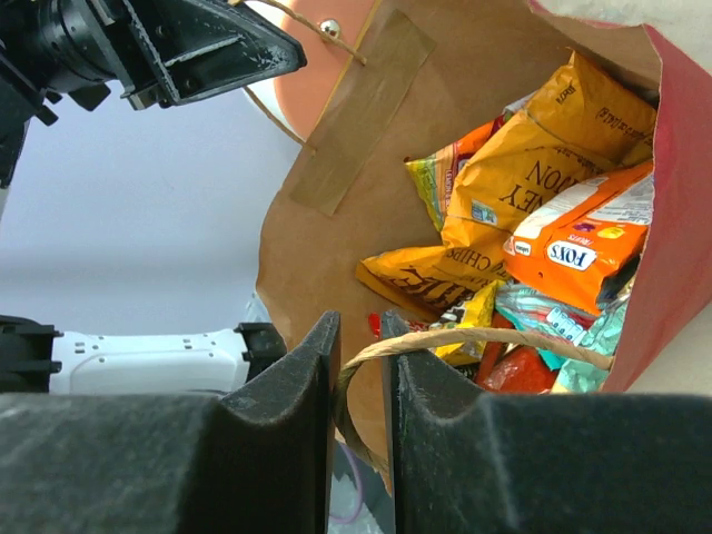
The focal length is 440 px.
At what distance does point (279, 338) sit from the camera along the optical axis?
55.9 centimetres

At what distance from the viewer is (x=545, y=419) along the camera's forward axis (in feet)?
0.109

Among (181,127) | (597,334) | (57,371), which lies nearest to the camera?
(597,334)

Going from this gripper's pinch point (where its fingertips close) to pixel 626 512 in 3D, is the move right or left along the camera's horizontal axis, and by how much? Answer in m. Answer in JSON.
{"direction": "right", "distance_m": 0.019}

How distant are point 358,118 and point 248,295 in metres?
0.584

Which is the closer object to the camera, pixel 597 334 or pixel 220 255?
pixel 597 334

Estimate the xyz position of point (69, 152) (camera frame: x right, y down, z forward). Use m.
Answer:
(-0.406, -0.166, 0.596)

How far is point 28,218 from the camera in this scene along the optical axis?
60.4 centimetres

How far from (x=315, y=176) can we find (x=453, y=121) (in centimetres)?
11.4

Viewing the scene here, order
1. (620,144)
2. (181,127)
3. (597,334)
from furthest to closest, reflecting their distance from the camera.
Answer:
1. (181,127)
2. (620,144)
3. (597,334)

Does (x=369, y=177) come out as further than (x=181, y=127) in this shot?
No

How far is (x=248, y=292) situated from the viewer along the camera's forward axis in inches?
33.19

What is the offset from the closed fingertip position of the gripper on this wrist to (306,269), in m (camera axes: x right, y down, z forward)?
(-0.045, -0.018, 0.204)

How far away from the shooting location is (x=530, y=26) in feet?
0.878

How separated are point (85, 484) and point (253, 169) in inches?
29.70

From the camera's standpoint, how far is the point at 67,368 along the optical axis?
0.418 metres

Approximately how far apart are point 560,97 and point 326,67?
265mm

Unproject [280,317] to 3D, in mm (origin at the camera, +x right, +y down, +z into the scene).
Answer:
(-64, 35, 342)

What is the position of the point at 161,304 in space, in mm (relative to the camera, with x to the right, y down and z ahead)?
(-353, 55, 760)

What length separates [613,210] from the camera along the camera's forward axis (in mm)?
276

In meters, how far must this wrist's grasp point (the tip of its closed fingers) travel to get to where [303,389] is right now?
0.069

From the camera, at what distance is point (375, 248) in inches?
14.66

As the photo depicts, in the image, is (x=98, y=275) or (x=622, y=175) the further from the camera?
(x=98, y=275)

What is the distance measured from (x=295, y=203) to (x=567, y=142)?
0.204 metres

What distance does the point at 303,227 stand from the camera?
346 millimetres

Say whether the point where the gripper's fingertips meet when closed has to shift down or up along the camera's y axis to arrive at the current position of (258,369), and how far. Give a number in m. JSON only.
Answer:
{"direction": "down", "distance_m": 0.100}

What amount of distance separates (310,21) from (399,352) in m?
0.432
